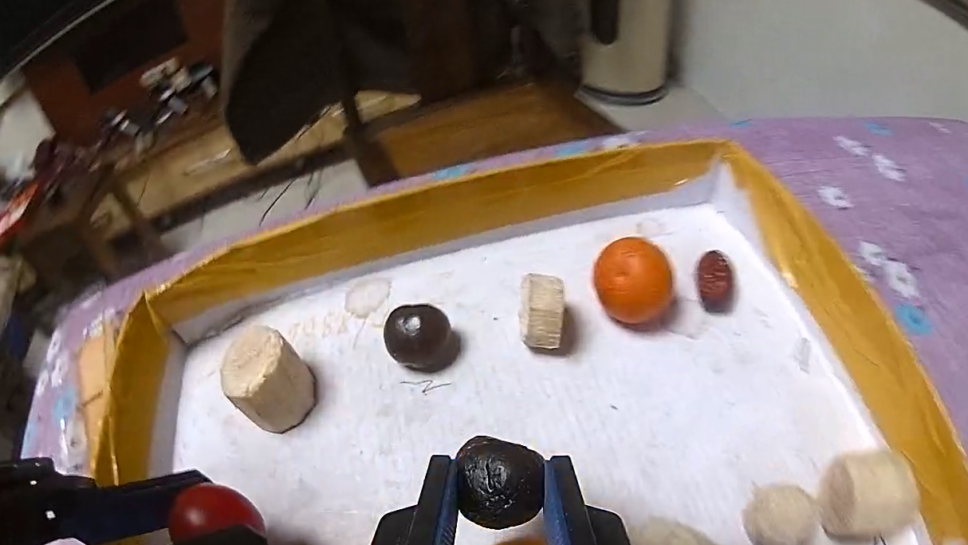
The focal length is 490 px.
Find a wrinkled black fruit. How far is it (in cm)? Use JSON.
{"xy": [501, 479], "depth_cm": 11.6}
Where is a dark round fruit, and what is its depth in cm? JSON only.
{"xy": [419, 336], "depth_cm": 18.8}
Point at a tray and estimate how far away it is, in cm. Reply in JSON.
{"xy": [890, 338], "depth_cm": 14.5}
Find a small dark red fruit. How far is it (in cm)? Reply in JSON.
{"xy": [716, 282], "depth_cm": 19.7}
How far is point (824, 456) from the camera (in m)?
0.159
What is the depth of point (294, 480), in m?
0.175
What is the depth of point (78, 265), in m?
1.173
